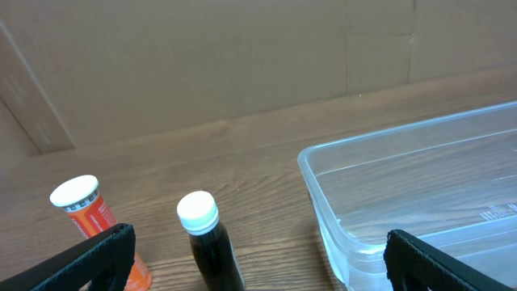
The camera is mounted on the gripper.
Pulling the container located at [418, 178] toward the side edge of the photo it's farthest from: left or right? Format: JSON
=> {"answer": "left"}
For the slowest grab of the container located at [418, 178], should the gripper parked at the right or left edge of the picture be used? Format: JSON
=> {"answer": "left"}
